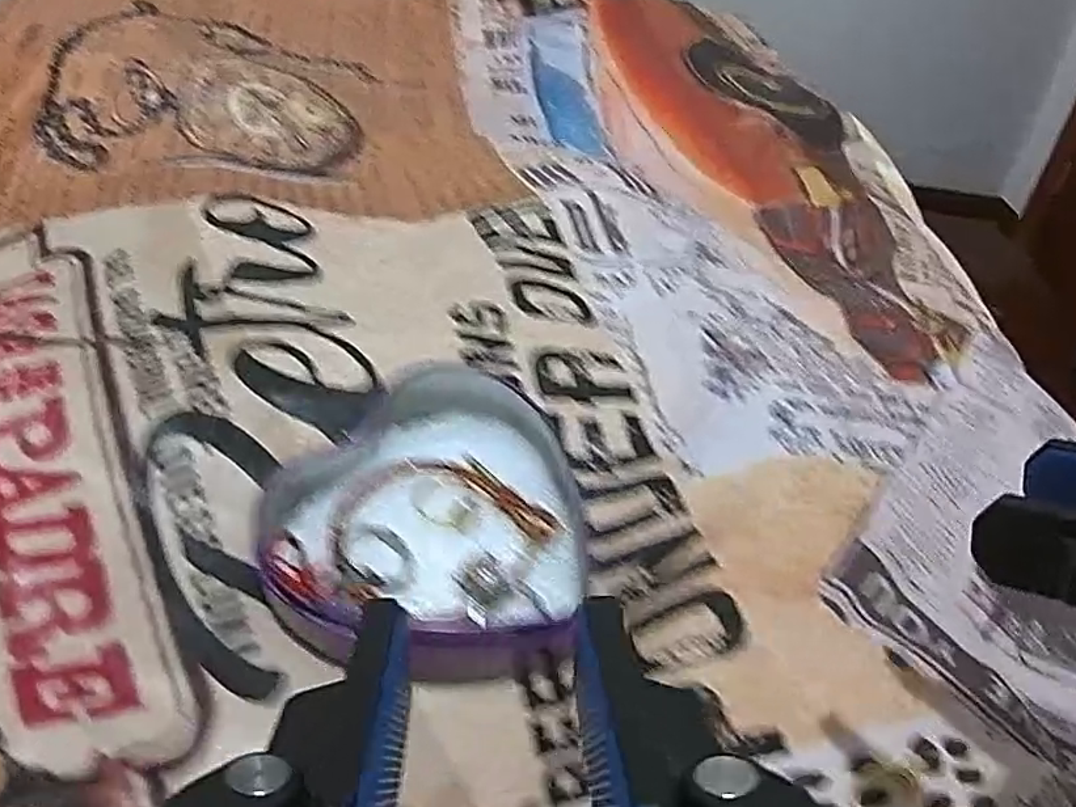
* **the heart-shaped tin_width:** 9.8 centimetres
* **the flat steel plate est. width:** not visible
